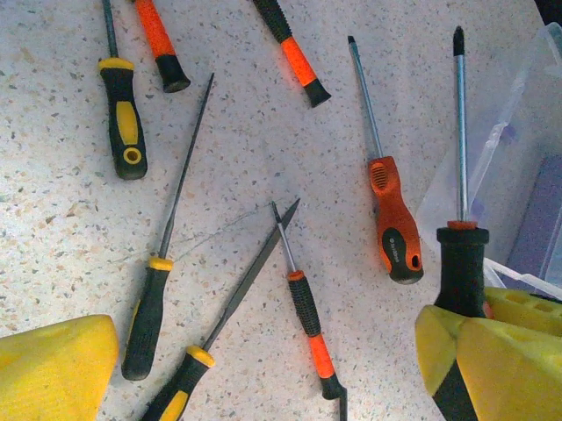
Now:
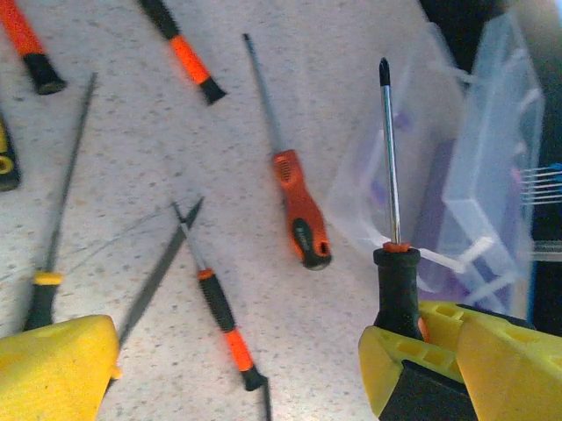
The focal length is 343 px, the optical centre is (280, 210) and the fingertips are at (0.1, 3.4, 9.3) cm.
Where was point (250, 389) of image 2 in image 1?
[327, 398]
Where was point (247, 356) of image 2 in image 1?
[327, 363]
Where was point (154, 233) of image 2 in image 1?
[252, 230]
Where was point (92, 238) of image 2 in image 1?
[198, 229]
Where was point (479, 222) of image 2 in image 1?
out of view
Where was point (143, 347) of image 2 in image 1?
[233, 340]
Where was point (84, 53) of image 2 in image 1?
[205, 55]
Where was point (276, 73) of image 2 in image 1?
[377, 76]
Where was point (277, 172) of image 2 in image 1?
[371, 178]
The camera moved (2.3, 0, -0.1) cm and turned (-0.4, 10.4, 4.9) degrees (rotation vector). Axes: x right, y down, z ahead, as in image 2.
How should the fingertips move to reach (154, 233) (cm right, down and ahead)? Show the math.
Same point in image 1: (252, 230)
Lens distortion: small
With the camera's turn undone = (252, 230) rotated by (0.4, -10.4, -4.9) degrees = (190, 233)
Parallax in x = 190 - 154 = 36 px
Pixels from centre = 190 - 280 = -90 px
Depth = (focal length × move right - pixels from centre × move ahead) / parallax = (343 × 2.3 - (-90) × (-0.1)) / 36 = (788.9 - 9) / 36 = 779.9 / 36 = 21.7 cm
Right of the camera = (x - centre x) × depth / focal length = (154 - 280) × 21.7 / 343 = -8.0 cm
Down from the camera = (y - centre y) × depth / focal length = (233 - 210) × 21.7 / 343 = 1.5 cm
From the fingertips = (right, down, depth) - fingertips = (-8.0, 1.5, 21.7) - (0.1, 3.4, 9.3) = (-8.1, -1.9, 12.4) cm
Between the fingers? no
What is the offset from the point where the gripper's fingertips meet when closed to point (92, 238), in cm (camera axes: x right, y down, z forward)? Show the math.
Same point in image 1: (198, 229)
Lens distortion: small
With the camera's turn undone = (198, 229) rotated by (0.4, -10.4, -4.9) degrees = (131, 238)
Parallax in x = 131 - 92 = 39 px
Pixels from centre = 131 - 280 = -149 px
Depth = (focal length × move right - pixels from centre × move ahead) / parallax = (343 × 2.3 - (-149) × (-0.1)) / 39 = (788.9 - 14.9) / 39 = 774 / 39 = 19.8 cm
Right of the camera = (x - centre x) × depth / focal length = (92 - 280) × 19.8 / 343 = -10.9 cm
Down from the camera = (y - centre y) × depth / focal length = (238 - 210) × 19.8 / 343 = 1.6 cm
From the fingertips = (right, down, depth) - fingertips = (-10.9, 1.6, 19.8) - (0.1, 3.4, 9.3) = (-11.0, -1.8, 10.5) cm
Between the fingers? no
